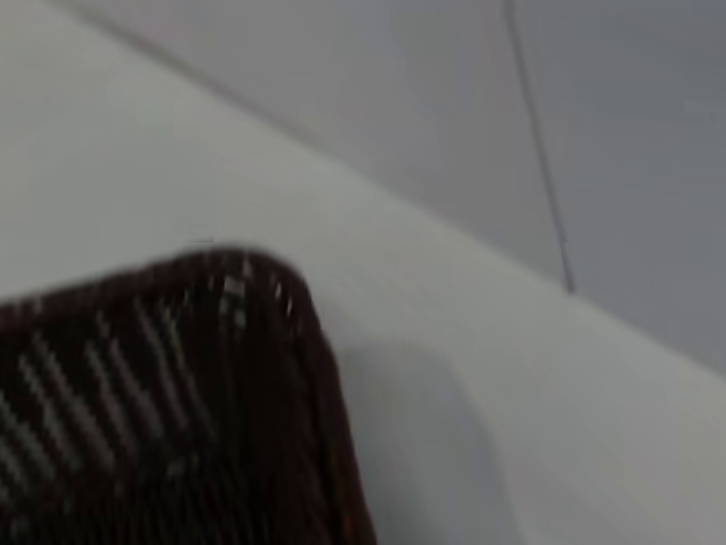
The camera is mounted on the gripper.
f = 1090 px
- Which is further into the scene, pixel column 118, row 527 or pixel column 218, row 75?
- pixel column 218, row 75
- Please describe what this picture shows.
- The picture is a blurry close view of the corner of a dark, slatted basket resting on a white surface, with grey panels separated by a thin dark seam beyond it.
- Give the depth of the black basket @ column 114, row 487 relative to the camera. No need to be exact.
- 46 cm
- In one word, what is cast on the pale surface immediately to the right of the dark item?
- Shadow.
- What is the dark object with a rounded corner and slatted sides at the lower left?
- It appears to be a dark brown or black basket.
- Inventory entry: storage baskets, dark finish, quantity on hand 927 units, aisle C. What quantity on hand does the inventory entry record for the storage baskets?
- 927 units.
